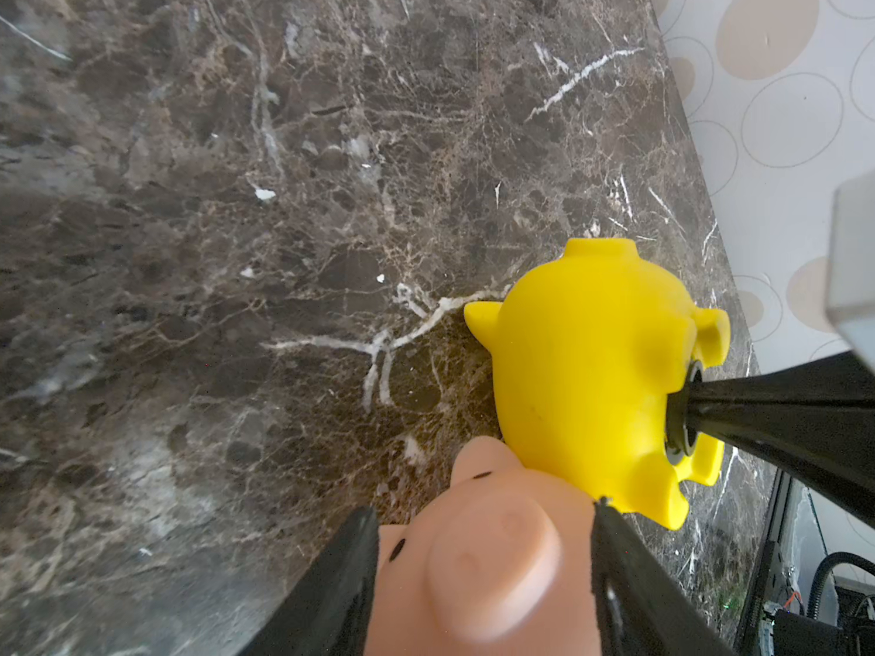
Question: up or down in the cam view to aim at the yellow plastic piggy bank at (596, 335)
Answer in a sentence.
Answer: Move up in the image.

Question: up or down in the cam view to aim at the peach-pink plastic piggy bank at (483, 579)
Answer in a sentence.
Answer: Move down in the image.

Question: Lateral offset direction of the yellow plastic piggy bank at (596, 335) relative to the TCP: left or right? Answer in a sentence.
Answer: I'd say right.

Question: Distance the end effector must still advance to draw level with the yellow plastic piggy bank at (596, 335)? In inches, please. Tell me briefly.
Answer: Estimated 2.6 inches.

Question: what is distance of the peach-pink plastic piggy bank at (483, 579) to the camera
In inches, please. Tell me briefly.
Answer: Looks like 4.0 inches.

